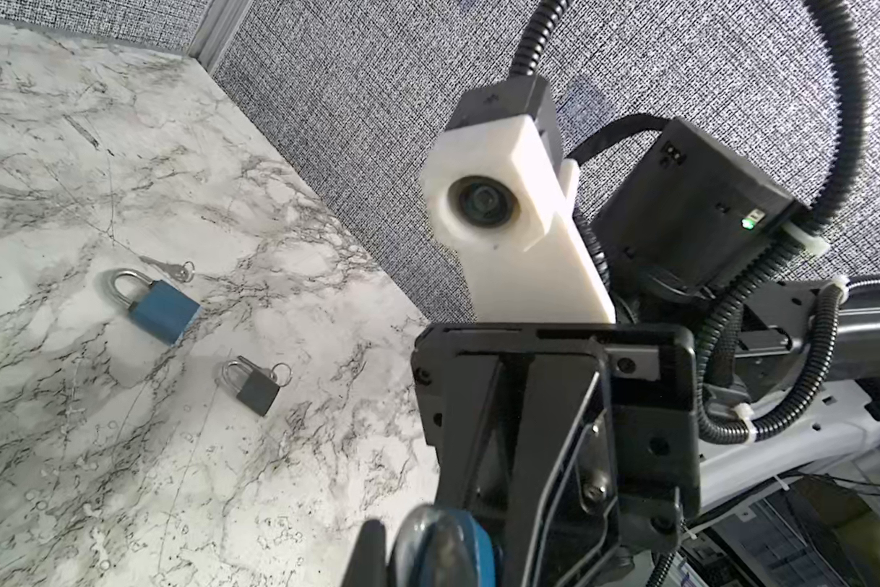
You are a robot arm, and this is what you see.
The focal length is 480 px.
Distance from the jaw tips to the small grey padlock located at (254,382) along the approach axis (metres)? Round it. It's 0.27 m.
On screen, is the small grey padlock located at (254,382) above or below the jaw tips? The small grey padlock located at (254,382) appears above the jaw tips in the image.
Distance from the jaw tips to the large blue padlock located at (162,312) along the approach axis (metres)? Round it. It's 0.28 m.
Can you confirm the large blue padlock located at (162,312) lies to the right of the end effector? No
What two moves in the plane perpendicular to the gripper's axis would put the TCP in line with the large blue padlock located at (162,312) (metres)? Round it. Shift 0.19 m to the left and 0.12 m down.
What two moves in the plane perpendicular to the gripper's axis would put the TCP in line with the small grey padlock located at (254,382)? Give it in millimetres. In gripper coordinates, pointing the fingers straight at the small grey padlock located at (254,382) calls for a shift of 123 mm to the left and 179 mm down.
